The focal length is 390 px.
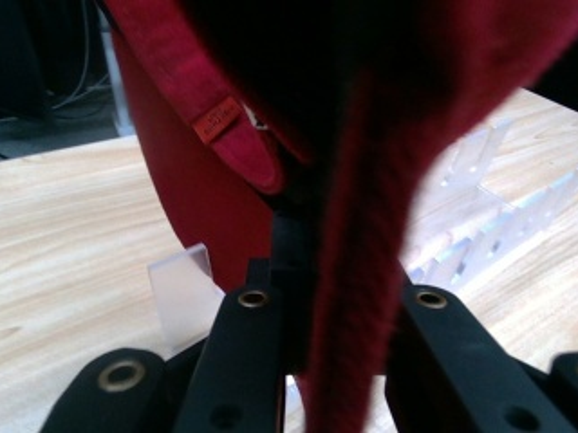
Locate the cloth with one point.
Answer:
(195, 181)

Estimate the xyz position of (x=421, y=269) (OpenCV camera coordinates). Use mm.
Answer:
(62, 25, 183)

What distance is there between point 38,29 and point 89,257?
1.589m

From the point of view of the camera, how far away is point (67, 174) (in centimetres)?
31.1

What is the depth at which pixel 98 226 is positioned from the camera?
0.889ft

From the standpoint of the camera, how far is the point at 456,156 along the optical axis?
0.954ft

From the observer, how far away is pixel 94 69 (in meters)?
1.617

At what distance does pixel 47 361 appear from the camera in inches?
7.72

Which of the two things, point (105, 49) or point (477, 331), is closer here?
point (477, 331)

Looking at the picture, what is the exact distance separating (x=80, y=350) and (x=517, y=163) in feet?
1.337

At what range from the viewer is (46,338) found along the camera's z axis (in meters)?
0.205

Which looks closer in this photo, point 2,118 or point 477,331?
point 477,331

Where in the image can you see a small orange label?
[217,121]

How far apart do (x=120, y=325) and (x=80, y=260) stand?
0.060 meters

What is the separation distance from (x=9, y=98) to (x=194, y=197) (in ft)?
5.032

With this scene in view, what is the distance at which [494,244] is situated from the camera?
0.240 metres

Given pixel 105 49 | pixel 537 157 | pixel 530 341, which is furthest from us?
pixel 105 49

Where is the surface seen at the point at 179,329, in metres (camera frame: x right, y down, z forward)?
(-0.057, 0.059, 0.200)

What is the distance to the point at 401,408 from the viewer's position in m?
0.070
